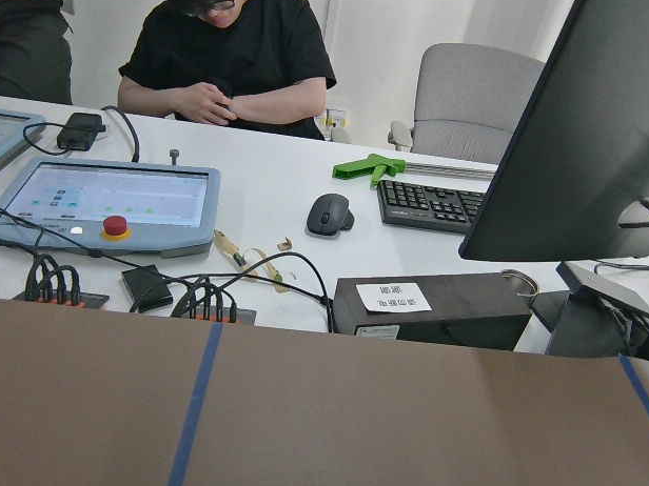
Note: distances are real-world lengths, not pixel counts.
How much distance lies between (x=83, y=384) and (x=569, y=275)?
608 mm

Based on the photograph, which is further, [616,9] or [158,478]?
[616,9]

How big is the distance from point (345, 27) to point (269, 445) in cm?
205.9

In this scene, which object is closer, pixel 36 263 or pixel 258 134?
pixel 36 263

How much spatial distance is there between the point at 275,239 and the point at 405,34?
5.596 ft

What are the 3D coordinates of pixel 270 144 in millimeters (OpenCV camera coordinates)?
(-113, -206, 1018)

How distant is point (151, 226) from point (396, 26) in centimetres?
178.7

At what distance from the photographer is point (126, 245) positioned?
0.638 meters

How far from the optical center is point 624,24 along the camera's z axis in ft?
1.275

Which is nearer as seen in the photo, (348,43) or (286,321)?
(286,321)

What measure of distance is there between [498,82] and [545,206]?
125.9 centimetres

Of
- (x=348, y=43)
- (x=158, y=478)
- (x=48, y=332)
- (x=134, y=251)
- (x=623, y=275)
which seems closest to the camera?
(x=158, y=478)

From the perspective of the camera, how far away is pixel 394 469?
357mm

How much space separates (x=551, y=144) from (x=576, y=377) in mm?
221

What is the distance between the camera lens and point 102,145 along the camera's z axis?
0.909 metres

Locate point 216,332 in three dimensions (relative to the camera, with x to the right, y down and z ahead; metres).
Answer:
(-0.097, 0.081, 0.439)

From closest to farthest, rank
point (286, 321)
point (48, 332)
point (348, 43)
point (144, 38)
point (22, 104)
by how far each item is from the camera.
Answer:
point (48, 332), point (286, 321), point (22, 104), point (144, 38), point (348, 43)

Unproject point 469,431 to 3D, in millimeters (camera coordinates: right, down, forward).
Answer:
(117, 153, 394)

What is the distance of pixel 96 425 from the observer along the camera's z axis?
35.1cm

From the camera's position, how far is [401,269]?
73.5cm

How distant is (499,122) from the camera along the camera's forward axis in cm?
167.3

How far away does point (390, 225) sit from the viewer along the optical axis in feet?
2.725

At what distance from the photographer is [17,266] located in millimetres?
618
